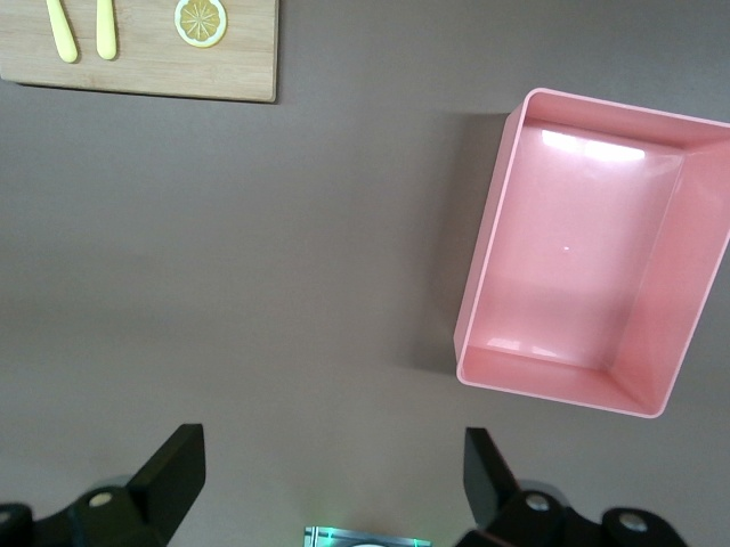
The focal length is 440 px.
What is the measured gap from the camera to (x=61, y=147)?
0.560 m

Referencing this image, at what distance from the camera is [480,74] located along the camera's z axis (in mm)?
518

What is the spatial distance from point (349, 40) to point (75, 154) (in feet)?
1.234

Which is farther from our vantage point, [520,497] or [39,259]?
[39,259]

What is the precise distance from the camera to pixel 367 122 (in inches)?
21.10

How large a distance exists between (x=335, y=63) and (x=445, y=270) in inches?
11.30

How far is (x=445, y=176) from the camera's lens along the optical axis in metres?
0.546

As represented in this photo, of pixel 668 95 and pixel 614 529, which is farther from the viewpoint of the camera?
pixel 668 95

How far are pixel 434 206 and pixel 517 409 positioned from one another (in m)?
0.305

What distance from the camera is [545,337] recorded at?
1.921 ft

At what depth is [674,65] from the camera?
50.5 centimetres

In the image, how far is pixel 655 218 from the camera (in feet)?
1.784

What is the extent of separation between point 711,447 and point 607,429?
146mm

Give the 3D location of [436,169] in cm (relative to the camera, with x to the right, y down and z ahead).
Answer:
(8.4, -13.1, 54.4)

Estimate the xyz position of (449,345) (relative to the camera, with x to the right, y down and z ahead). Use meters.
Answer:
(0.111, 0.095, 0.595)

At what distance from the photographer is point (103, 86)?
0.531 metres
